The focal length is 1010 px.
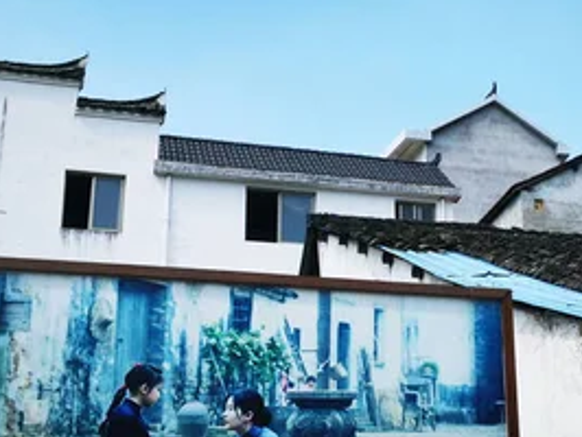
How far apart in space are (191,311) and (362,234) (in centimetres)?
593

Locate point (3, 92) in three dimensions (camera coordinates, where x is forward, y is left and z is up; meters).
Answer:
(21.61, 5.77, 2.54)

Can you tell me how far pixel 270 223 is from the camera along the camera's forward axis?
868 inches

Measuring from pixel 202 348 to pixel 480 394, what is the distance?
150 cm

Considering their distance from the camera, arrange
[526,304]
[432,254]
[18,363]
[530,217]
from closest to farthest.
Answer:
[18,363], [526,304], [432,254], [530,217]

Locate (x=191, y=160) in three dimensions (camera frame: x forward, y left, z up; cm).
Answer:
(2184, 206, 121)

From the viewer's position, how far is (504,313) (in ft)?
18.0

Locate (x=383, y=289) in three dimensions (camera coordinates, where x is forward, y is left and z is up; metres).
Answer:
(5.36, -0.50, -0.38)

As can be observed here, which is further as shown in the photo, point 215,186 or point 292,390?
point 215,186

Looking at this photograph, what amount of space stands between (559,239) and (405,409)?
6698 mm

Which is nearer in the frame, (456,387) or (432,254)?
(456,387)

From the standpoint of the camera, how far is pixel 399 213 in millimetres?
22555

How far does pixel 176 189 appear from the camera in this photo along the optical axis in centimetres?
2165

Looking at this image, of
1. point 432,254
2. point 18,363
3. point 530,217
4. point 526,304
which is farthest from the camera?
point 530,217

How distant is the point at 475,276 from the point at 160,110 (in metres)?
14.5

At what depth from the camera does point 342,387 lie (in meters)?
5.20

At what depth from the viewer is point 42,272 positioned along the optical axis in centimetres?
512

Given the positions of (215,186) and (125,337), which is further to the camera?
(215,186)

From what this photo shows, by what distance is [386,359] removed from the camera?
5.29m

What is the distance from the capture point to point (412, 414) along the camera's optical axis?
17.2 feet

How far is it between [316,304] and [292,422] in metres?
0.62

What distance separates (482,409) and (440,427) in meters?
0.26

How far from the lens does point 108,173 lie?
2145cm
